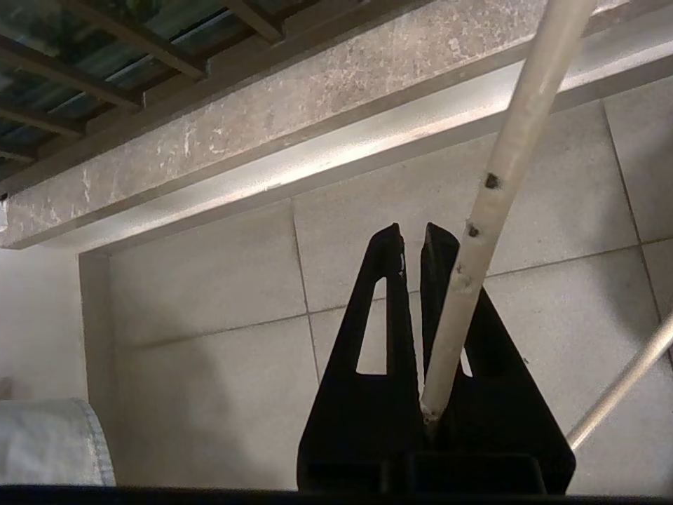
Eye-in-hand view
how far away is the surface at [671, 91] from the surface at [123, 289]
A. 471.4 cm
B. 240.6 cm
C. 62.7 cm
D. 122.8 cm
D.

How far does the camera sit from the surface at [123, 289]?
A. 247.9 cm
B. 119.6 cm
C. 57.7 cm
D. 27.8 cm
B.

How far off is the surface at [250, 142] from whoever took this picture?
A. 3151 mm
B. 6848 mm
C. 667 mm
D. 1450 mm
C.

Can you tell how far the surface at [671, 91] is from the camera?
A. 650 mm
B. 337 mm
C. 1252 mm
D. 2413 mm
A.

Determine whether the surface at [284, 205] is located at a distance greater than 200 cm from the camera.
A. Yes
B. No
B.

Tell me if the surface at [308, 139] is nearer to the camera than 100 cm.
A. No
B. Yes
B.

